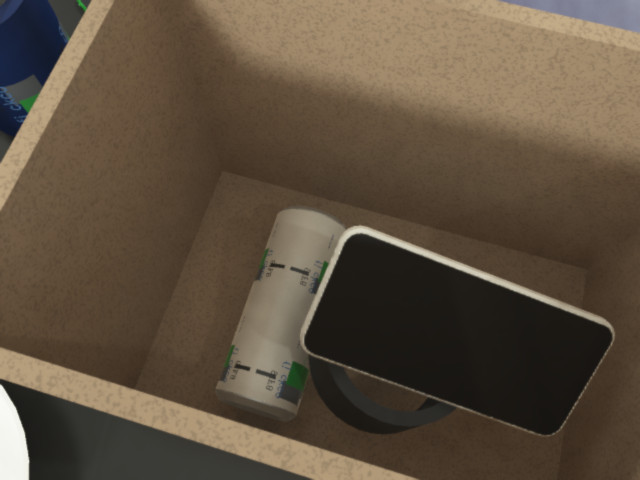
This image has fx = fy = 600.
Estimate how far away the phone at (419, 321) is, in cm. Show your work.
True size ≈ 15.3 cm
Edge pixels: (320, 284), (586, 386)
Size in pixels = sqrt((586 - 320)^2 + (386 - 284)^2) = 285 px
Depth = focal length * true size / size in pixels = 600 * 15.3 / 285 = 32.2 cm
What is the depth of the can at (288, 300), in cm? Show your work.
True size ≈ 13.4 cm
Edge pixels: (252, 412), (319, 210)
Size in pixels = sqrt((319 - 252)^2 + (412 - 210)^2) = 213 px
Depth = focal length * true size / size in pixels = 600 * 13.4 / 213 = 37.7 cm
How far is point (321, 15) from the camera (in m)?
0.28
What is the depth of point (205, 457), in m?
0.39
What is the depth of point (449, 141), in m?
0.34
